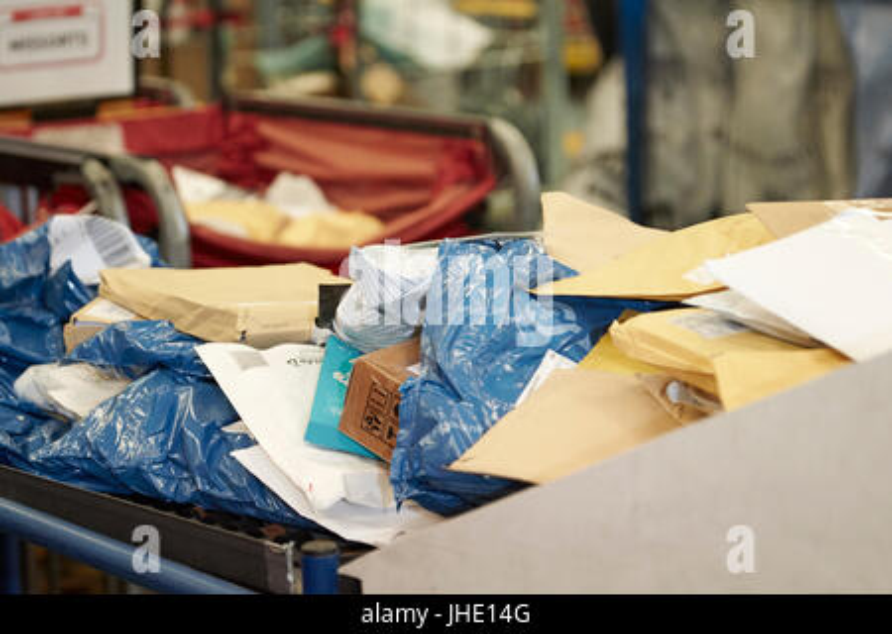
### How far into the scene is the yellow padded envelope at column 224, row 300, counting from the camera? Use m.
About 2.708 metres

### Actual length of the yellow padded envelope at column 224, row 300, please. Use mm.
About 349 millimetres

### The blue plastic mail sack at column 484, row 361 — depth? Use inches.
About 91.6 inches

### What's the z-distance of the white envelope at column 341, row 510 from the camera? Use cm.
About 236.5 centimetres

